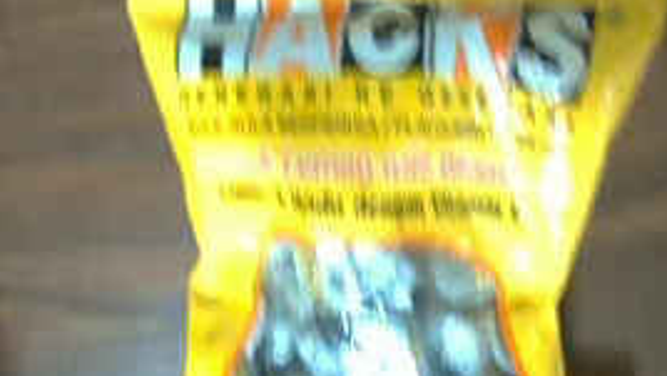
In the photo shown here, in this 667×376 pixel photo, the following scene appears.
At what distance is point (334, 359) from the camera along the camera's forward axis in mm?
185

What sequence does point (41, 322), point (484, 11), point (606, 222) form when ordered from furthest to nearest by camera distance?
point (41, 322)
point (606, 222)
point (484, 11)

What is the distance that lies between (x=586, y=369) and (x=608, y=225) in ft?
0.12

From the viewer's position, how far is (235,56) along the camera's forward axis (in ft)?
0.57

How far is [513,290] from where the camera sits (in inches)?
7.26

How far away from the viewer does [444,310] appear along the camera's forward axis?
18.1cm

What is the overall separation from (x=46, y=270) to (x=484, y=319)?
12.2 cm

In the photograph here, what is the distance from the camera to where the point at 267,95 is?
17.2 cm

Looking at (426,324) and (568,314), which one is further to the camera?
(568,314)

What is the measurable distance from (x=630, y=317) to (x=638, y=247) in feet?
0.06

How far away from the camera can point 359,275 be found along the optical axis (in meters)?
0.18

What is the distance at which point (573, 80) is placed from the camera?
0.17 metres

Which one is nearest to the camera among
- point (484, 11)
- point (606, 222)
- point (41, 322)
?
point (484, 11)

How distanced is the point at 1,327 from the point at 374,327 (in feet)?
0.38

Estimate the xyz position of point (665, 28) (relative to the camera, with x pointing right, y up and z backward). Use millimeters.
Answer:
(80, 38, -198)

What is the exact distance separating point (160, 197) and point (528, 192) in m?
0.10

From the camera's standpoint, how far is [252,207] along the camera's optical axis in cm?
17.9

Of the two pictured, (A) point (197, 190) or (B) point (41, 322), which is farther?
(B) point (41, 322)

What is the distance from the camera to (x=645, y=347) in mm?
206

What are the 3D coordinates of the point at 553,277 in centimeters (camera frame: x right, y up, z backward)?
(5.1, -2.1, -18.6)

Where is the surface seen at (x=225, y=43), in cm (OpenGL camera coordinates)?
(-2.3, 3.0, -17.3)

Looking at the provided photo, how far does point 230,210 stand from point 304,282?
0.077 ft

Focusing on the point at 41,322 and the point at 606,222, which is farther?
the point at 41,322
